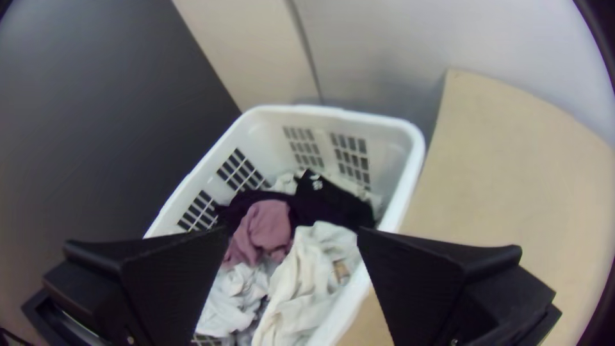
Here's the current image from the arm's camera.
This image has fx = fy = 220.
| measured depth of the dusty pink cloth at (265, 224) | 41.1 centimetres |
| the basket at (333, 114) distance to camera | 37.4 centimetres |
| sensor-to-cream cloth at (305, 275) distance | 31.1 centimetres |
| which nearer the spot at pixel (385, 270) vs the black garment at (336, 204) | The spot at pixel (385, 270) |
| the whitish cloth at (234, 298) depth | 38.4 centimetres |
